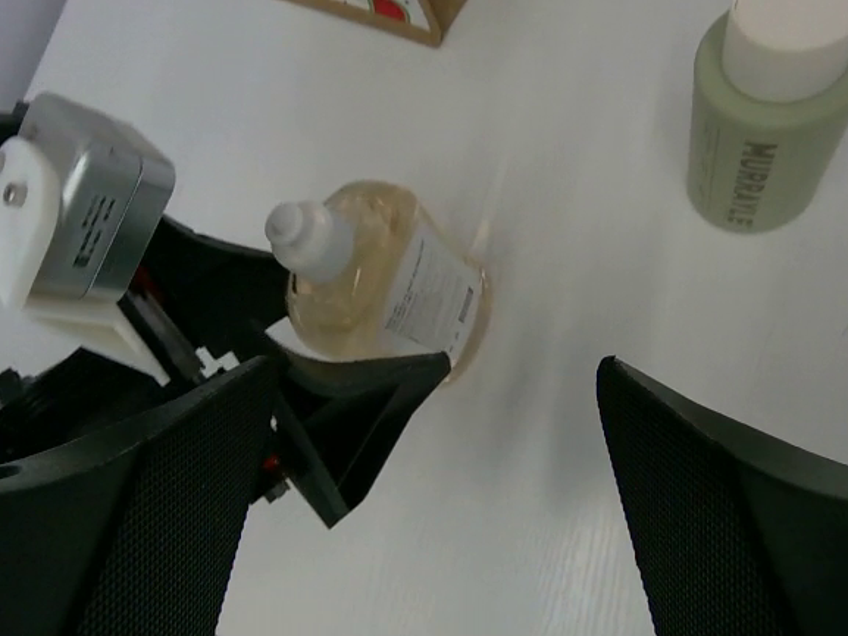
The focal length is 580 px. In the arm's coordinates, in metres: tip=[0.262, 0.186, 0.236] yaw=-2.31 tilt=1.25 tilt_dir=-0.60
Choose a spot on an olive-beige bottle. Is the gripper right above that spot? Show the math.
Olive-beige bottle: pixel (778, 106)
Where the gripper would land: (585, 435)
Offset right in the picture ≈ 0.108 m
Offset up in the picture ≈ 0.113 m
Picture right, in the arm's axes = (cos(yaw), sin(yaw)) = (cos(-2.31), sin(-2.31)) = (-0.674, -0.739)
Picture up, in the arm's axes = (-sin(yaw), cos(yaw)) = (0.739, -0.674)
Move = offset right * picture right + offset up * picture up = 0.108 * (-0.674, -0.739) + 0.113 * (0.739, -0.674) = (0.011, -0.156) m
New position = tip + move = (0.262, 0.186) + (0.011, -0.156) = (0.273, 0.030) m
Distance to move = sqrt(0.011^2 + (-0.156)^2) = 0.156 m
Lined up (within 0.02 m)? 0.156 >= 0.02, so no
